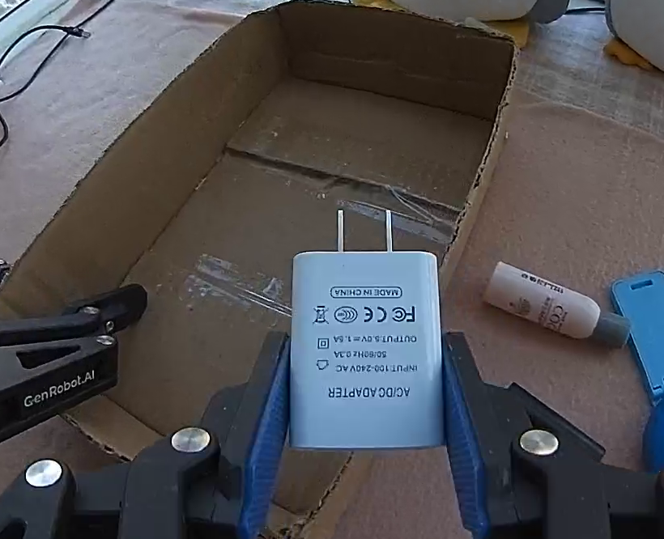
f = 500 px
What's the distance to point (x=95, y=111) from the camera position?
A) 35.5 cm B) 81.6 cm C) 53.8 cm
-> A)
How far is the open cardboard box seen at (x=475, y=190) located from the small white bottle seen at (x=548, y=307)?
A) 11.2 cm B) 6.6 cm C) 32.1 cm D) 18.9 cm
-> B)
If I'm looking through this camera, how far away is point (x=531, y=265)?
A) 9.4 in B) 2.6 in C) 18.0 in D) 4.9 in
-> A)
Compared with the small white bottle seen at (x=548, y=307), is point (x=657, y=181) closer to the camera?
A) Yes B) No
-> B)
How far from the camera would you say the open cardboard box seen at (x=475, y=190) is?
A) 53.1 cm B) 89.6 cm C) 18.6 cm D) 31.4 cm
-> C)
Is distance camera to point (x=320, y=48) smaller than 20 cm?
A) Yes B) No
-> B)
